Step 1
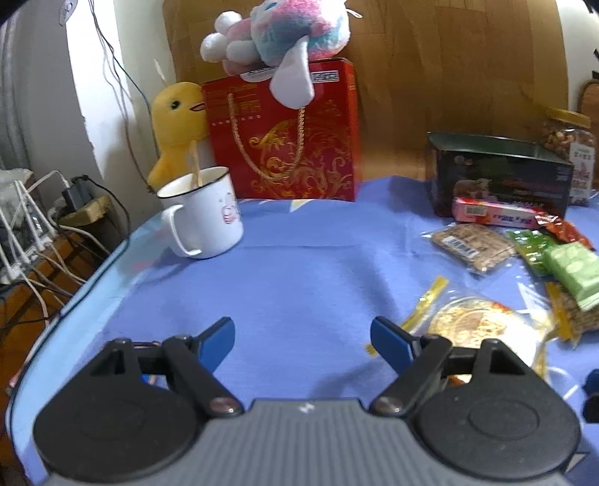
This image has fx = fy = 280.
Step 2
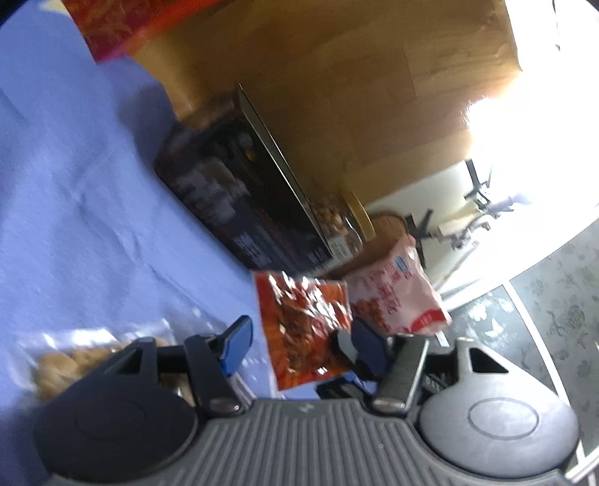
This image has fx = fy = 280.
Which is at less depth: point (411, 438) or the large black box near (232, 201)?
point (411, 438)
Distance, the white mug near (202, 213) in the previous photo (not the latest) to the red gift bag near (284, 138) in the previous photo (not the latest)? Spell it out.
fifteen centimetres
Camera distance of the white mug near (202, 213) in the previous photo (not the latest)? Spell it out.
twenty-eight centimetres
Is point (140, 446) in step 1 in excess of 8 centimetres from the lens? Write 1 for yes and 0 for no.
0
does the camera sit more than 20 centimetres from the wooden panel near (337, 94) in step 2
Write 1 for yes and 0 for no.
1
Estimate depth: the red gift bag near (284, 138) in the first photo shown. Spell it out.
thirty-five centimetres
